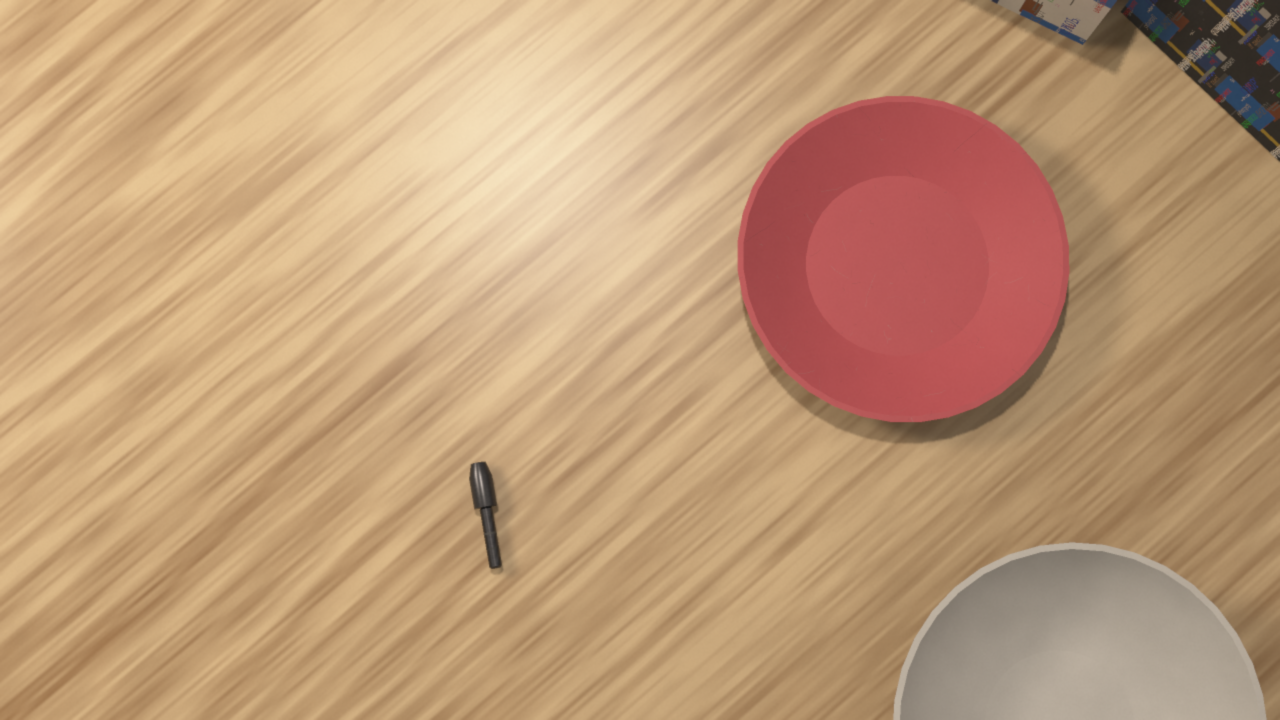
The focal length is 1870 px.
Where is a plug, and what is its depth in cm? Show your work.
Pixel: (485, 506)
Opposite edges: (478, 462), (495, 568)
Size in pixels = sqrt((495 - 478)**2 + (568 - 462)**2) = 107 px
Actual size ~ 5.2 cm
Depth = focal length * actual size / size in pixels = 1870 * 5.2 / 107 = 90.9 cm
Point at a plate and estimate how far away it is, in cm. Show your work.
Pixel: (903, 259)
Opposite edges: (737, 259), (1068, 259)
Size in pixels = 1068 - 737 = 331 px
Actual size ~ 16.0 cm
Depth = focal length * actual size / size in pixels = 1870 * 16.0 / 331 = 90.4 cm
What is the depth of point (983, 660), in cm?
89.6
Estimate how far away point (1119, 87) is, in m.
0.94
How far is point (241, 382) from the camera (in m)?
0.92
